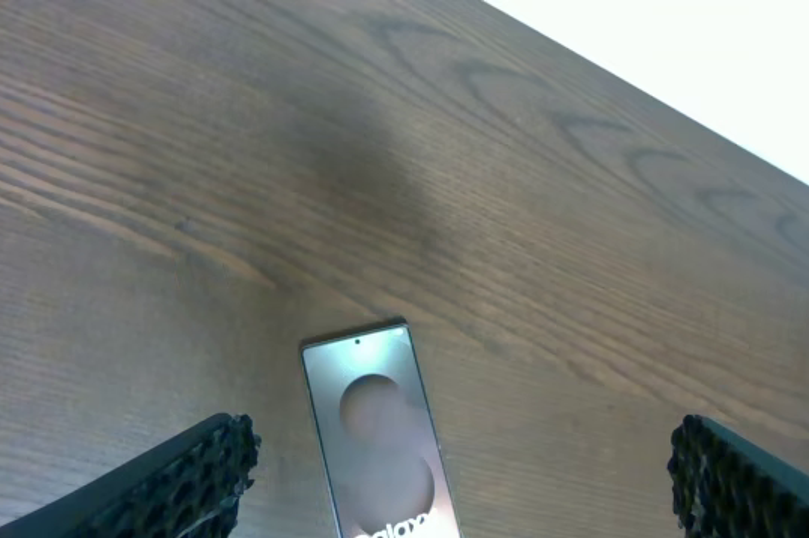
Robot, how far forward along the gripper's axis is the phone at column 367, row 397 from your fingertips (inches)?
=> approx. 7.2 in
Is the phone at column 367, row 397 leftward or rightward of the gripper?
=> left
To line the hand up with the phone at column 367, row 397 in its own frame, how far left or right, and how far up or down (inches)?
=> left 2.5 in / down 5.8 in
